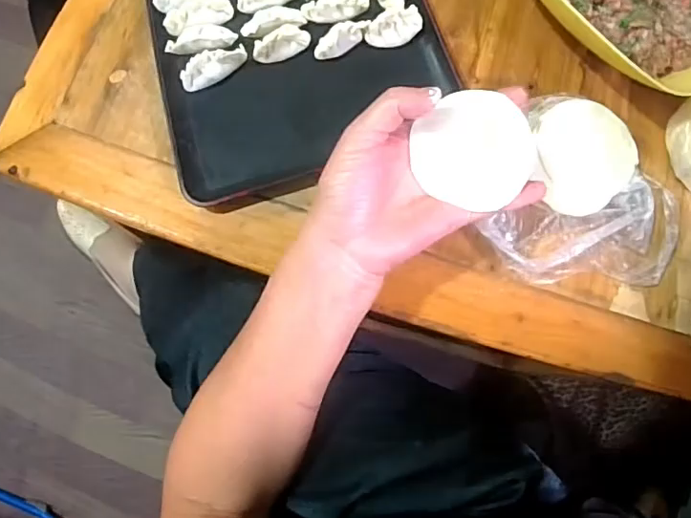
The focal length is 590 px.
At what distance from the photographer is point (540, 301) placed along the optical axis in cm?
43.4

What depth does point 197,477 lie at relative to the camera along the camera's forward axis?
37.5cm

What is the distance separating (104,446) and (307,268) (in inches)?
32.50

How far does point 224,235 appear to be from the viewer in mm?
428

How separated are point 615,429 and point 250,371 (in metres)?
0.85

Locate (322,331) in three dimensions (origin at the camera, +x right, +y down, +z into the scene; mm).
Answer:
(-14, 44, 355)

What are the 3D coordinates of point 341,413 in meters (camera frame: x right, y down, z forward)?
(-0.005, 0.122, 0.453)

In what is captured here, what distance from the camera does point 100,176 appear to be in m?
0.43

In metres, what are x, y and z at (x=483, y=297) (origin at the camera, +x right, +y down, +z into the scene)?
(0.103, 0.029, 0.433)

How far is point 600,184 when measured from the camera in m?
0.41

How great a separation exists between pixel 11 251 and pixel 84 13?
770 mm

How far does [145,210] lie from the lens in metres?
0.42

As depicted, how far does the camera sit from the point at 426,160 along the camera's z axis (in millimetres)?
349

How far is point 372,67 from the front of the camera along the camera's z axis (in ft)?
1.49

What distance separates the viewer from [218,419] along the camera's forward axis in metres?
0.37
